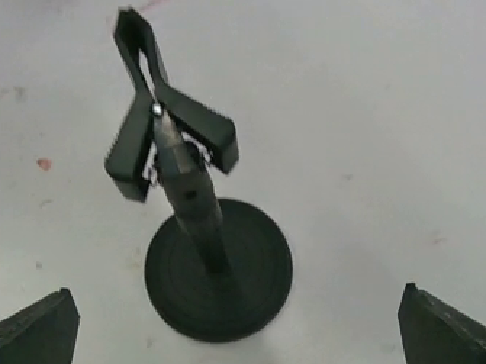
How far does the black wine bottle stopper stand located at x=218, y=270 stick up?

22.7cm.

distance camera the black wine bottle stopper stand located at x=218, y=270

41.3cm.

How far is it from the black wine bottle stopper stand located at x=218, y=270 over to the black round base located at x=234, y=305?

2.8cm.

